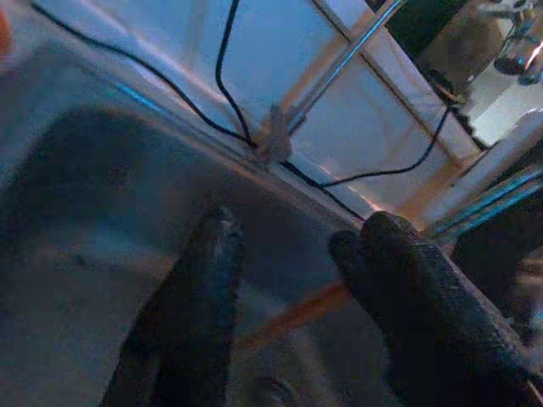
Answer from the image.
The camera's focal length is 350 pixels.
Q: what depth is the spot at pixel <143, 328> at
Round it. Write numbers in words.
A: six centimetres
Q: At what distance from the camera does the spot at pixel <393, 42> appear? Round it. Write numbers in words.
A: forty-three centimetres
Q: Depth estimate for the spot at pixel <275, 89>, please. Round it. Write numbers in words.
A: forty-three centimetres
Q: what depth is the spot at pixel <310, 184> at
Round it. Write numbers in words.
A: fifty-one centimetres
Q: how far between the spot at pixel <517, 137> and the spot at pixel <277, 109>
Round it. Write numbers in words.
A: thirty-six centimetres
Q: How far off is the spot at pixel <517, 137> from whoever took this picture? Round it. Write numbers in words.
A: forty-nine centimetres
